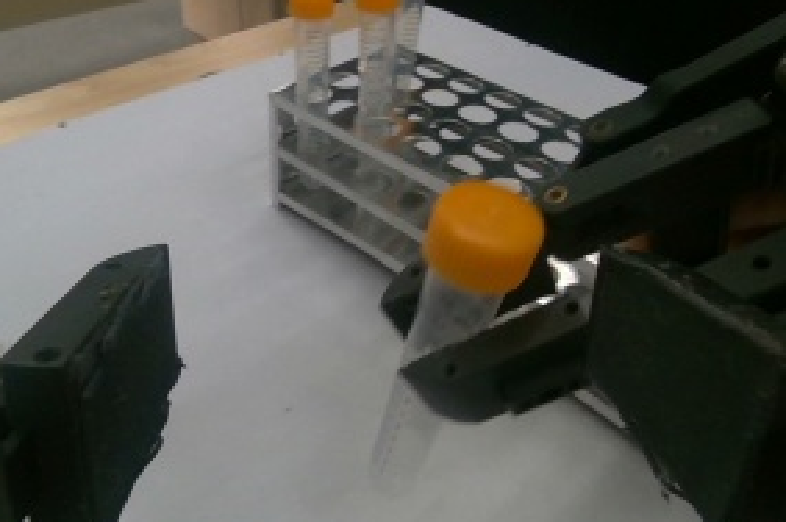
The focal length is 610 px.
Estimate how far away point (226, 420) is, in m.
0.252
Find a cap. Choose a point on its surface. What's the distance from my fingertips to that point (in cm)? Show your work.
Where the fingertips would meet: pixel (372, 285), depth ≈ 11.2 cm
Cap: pixel (484, 231), depth ≈ 10.8 cm
Forward = object depth - fingertip depth = 10.8 - 11.2 = -0.4 cm
Right of the fingertips ≈ 2.0 cm
Down from the fingertips ≈ -1.0 cm
Straight-line distance = √(forward² + right² + down²) = √((-0.4)² + 2.0² + (-1.0)²) = 2.3 cm
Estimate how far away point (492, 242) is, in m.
0.107
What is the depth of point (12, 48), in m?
2.127
